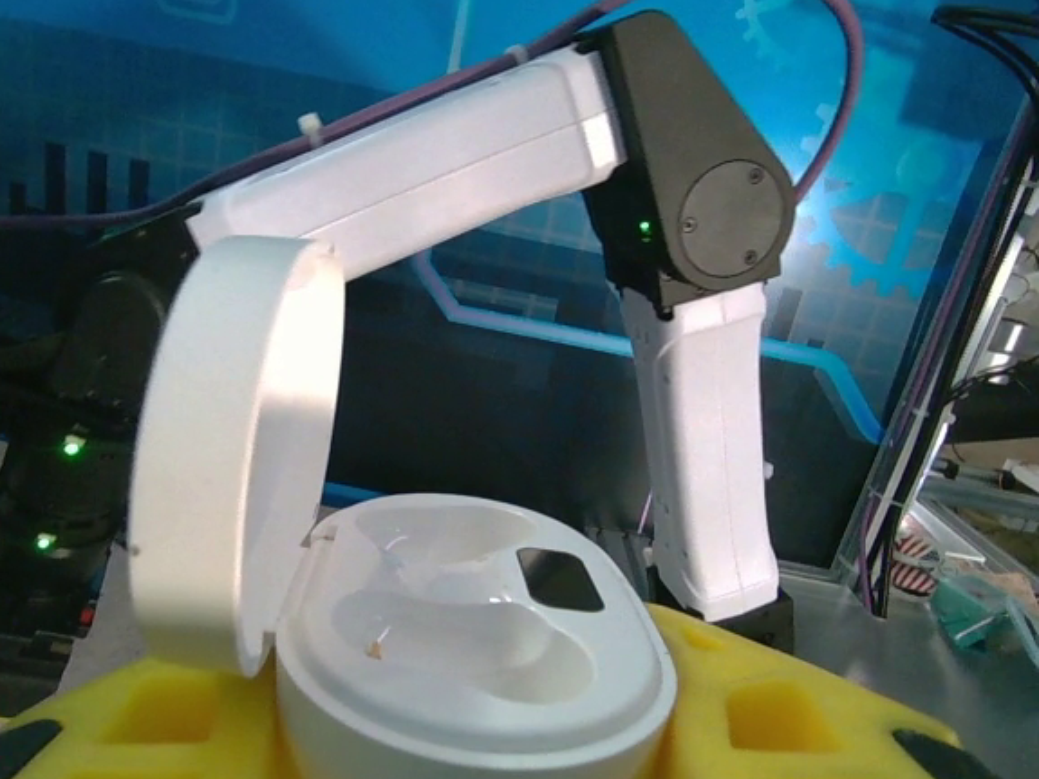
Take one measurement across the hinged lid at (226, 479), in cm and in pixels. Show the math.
Real span: about 3.8 cm
Endpoints: (196, 666), (267, 238)
Span in the image = sqrt((267 - 196)^2 + (666 - 238)^2) = 434 px
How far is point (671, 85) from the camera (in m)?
0.279
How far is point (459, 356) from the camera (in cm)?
73.1
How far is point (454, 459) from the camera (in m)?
0.766
